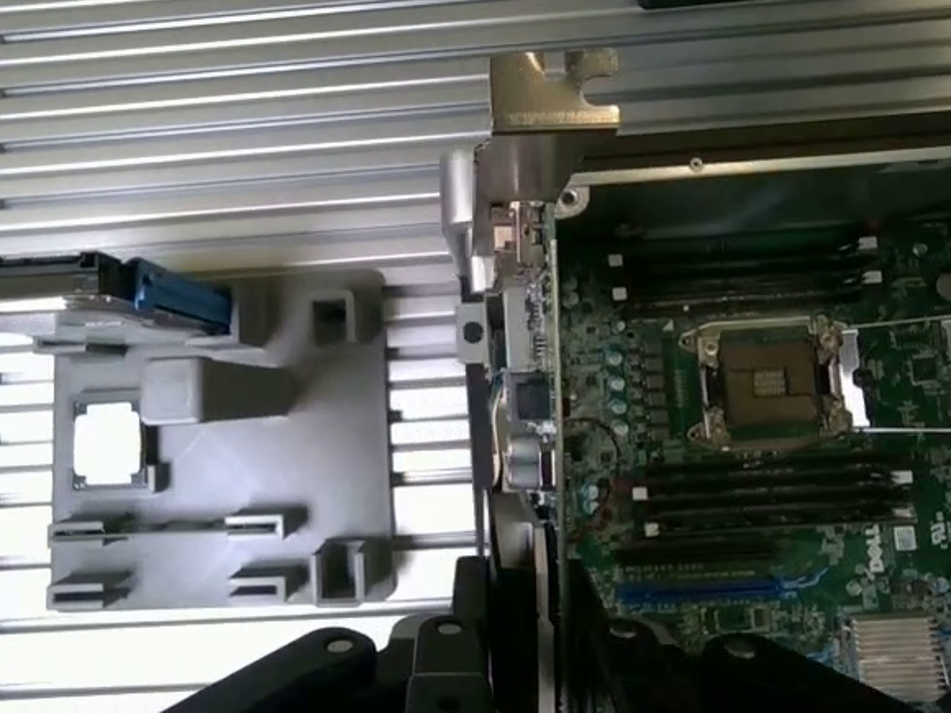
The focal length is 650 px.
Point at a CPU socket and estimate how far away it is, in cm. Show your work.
Pixel: (769, 372)
Opposite edges: (703, 390), (840, 378)
Span in pixels = sqrt((840 - 703)**2 + (390 - 378)**2) = 138 px
Real span ~ 7.9 cm
Distance from the camera = focal length * real span / span in pixels = 650 * 7.9 / 138 = 37.2 cm
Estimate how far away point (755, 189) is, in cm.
28.2
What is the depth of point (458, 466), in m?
0.41
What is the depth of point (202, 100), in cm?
44.6
